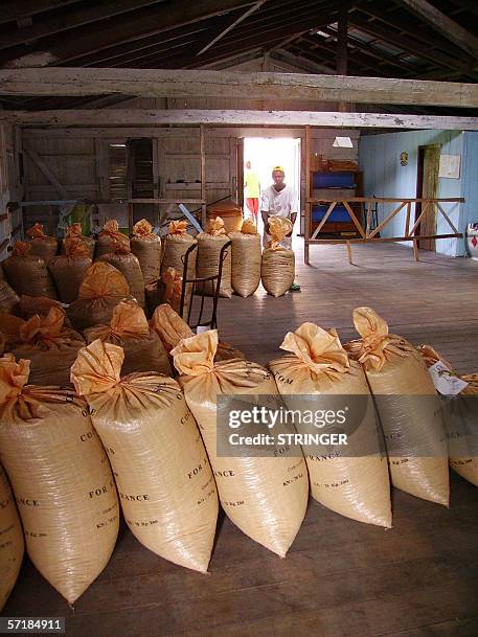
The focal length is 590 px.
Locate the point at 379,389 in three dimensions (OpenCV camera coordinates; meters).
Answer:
(0.51, 0.26, 2.17)

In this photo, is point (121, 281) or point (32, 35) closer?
point (121, 281)

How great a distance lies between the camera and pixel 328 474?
2.05 m

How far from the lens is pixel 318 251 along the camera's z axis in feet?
34.1

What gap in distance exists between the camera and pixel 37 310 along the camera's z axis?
119 inches

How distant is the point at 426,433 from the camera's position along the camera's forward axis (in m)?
2.20

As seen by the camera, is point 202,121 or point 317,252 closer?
point 202,121

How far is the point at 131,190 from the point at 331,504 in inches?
391

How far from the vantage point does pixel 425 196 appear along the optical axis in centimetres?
1071

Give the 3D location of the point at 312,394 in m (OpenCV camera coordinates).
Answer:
(0.25, 0.26, 1.99)

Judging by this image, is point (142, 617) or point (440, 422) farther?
point (440, 422)

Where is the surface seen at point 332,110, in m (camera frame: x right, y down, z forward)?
(1.88, -4.19, 11.93)

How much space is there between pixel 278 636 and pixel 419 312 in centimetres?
442

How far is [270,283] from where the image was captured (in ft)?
21.1

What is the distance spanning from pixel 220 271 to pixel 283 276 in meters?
2.65

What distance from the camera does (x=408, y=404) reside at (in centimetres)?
219

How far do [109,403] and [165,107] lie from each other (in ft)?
34.1

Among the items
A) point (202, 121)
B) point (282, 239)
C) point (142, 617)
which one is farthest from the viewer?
point (202, 121)

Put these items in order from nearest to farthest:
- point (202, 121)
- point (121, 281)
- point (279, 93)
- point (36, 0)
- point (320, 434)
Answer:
point (320, 434), point (121, 281), point (36, 0), point (279, 93), point (202, 121)

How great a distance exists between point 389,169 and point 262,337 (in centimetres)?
808

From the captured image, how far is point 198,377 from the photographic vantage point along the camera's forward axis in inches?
76.8

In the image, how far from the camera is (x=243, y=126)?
11605 millimetres

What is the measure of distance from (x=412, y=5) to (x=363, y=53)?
3656 millimetres
